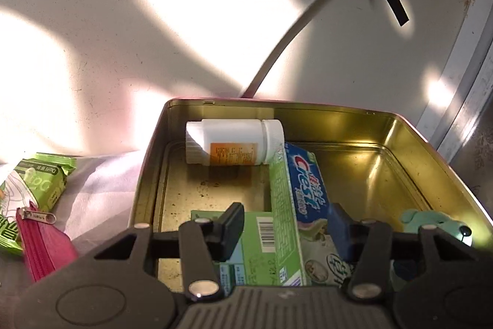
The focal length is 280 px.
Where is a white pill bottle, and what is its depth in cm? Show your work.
Position in the image: (212, 141)
Edge pixels: (185, 142), (284, 142)
Size in pixels = 284 - 185 = 99 px
Real size ≈ 10.5 cm
Depth = focal length × real size / size in pixels = 280 × 10.5 / 99 = 29.7 cm
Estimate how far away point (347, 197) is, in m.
0.31
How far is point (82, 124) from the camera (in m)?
0.26
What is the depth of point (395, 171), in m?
0.37
